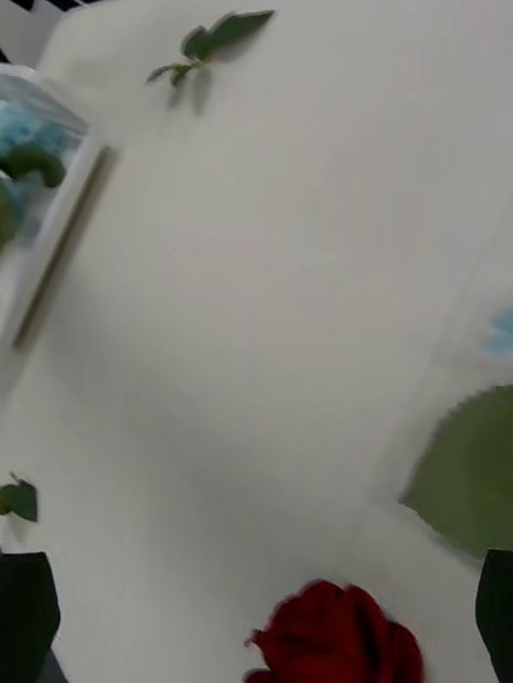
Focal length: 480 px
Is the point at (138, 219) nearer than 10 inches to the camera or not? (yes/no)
no

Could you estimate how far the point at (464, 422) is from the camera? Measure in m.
0.247 metres

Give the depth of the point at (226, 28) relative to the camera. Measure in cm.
50.0 centimetres

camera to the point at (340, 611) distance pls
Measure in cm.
24.7 centimetres

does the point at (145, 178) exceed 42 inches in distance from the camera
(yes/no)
no

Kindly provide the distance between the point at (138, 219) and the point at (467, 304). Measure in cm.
37.6 centimetres

